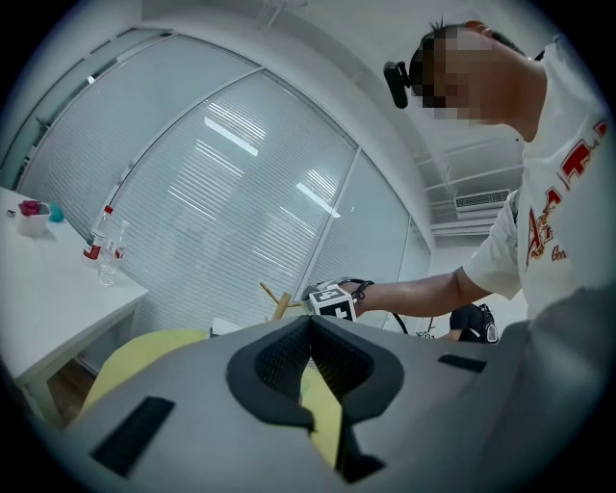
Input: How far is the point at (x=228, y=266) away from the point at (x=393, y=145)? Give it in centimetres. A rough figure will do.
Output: around 224 centimetres
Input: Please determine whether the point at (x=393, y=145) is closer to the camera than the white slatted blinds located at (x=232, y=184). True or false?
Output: false
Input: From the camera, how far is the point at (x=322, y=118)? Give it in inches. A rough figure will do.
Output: around 39 inches
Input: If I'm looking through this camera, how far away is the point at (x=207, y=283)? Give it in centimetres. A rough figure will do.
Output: around 59 centimetres
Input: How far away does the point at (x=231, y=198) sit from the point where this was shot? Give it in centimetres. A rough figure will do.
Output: around 65 centimetres
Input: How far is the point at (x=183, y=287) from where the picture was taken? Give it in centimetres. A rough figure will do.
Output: around 53 centimetres
